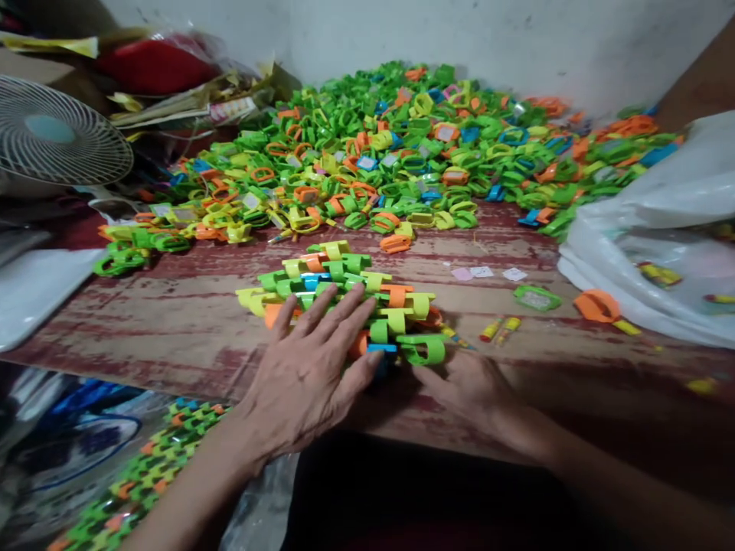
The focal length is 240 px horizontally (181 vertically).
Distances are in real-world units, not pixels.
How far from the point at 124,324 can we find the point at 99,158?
1.486 ft

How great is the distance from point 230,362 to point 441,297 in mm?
320

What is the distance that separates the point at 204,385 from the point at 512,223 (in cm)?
63.8

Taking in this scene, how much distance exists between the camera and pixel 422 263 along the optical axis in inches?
16.92

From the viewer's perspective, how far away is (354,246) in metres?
0.477

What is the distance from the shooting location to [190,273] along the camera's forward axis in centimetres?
45.8

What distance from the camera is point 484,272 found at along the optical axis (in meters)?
0.404

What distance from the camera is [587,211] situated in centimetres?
35.6

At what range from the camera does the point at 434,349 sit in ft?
0.644

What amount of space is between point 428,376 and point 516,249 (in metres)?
0.357

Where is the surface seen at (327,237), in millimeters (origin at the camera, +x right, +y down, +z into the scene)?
(-85, -108, 517)

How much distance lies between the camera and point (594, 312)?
12.58 inches

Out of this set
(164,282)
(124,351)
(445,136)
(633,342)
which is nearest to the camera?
(633,342)

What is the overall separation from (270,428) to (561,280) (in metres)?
0.449

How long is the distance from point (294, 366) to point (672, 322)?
0.451 metres

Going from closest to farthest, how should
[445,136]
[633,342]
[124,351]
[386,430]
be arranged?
[386,430]
[633,342]
[124,351]
[445,136]

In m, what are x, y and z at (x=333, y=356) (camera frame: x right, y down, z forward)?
(-0.026, 0.081, 0.181)

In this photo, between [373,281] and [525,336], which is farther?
[525,336]

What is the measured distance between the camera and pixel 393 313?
22.8 centimetres

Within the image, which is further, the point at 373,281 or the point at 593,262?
the point at 593,262

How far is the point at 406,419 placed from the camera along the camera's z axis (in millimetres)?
255

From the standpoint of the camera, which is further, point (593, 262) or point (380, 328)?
point (593, 262)

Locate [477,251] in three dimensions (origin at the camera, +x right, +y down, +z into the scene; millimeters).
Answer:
(205, -60, 444)
